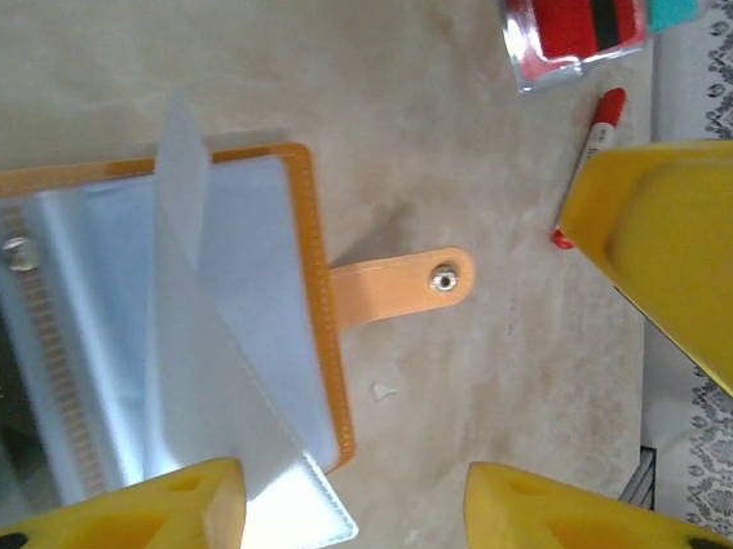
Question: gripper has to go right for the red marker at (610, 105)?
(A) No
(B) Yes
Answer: B

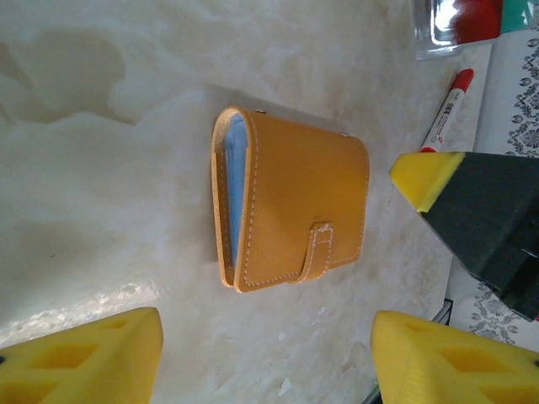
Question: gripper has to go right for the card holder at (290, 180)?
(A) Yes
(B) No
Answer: A

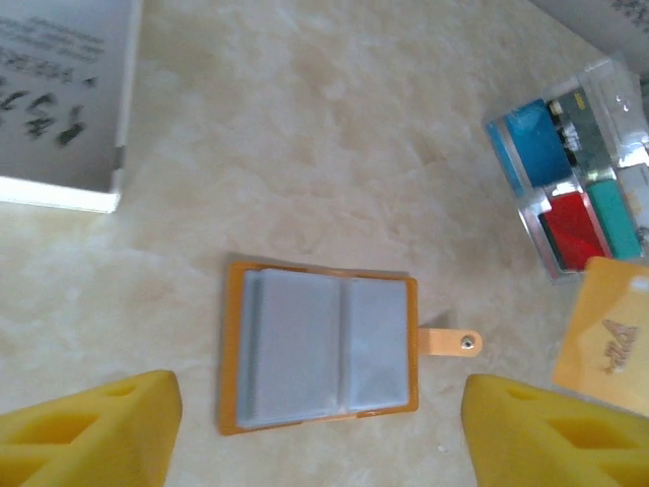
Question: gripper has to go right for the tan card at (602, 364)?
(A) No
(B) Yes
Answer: B

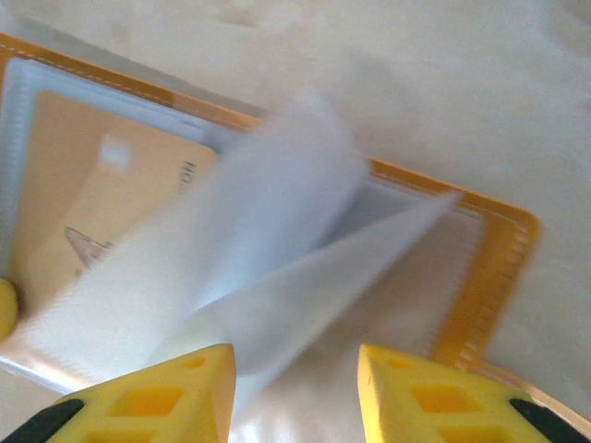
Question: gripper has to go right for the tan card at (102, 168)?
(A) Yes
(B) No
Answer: B

